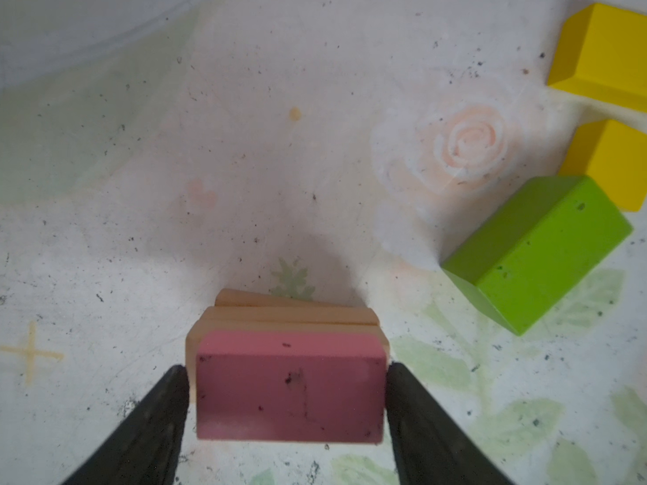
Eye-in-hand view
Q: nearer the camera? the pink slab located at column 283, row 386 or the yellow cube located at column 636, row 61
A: pink slab
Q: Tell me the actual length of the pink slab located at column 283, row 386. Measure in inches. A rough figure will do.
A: 2
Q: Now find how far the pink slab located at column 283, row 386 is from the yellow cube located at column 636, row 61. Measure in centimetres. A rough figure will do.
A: 19
